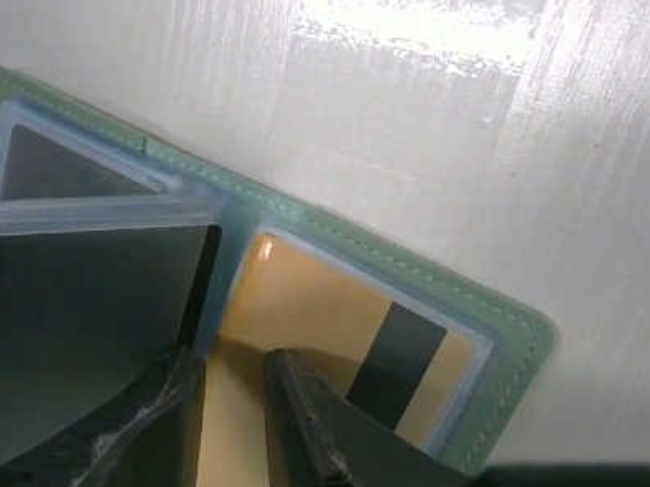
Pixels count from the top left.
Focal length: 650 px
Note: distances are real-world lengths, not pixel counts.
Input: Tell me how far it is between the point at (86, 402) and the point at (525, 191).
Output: Around 10.3 centimetres.
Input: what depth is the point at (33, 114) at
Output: Around 16.9 centimetres.
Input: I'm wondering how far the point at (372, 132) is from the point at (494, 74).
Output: Around 2.6 centimetres.
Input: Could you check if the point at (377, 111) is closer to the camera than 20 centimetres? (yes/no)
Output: Yes.
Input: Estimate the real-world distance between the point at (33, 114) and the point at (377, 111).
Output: Around 9.4 centimetres.
